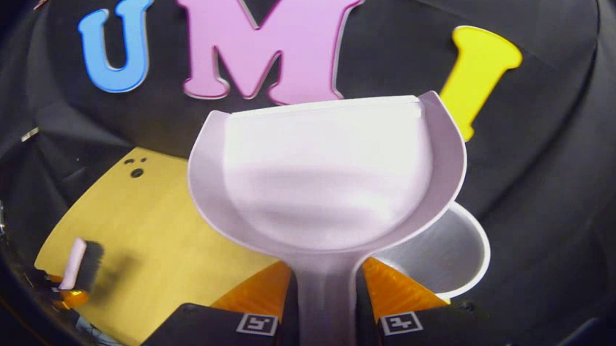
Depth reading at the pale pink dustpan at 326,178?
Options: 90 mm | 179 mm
179 mm
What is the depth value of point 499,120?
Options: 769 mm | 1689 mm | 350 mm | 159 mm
350 mm
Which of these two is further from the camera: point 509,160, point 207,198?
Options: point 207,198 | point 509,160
point 509,160
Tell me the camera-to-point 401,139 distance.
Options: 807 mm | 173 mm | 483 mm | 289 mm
173 mm
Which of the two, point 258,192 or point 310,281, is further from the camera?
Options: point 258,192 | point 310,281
point 258,192
